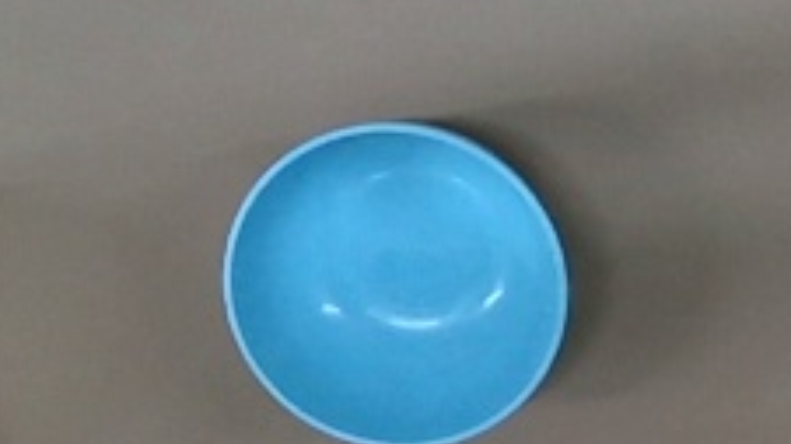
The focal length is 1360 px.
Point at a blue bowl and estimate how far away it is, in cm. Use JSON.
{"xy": [393, 260], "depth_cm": 57.3}
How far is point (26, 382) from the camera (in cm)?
60.7
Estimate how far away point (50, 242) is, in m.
0.59
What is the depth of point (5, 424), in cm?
61.3
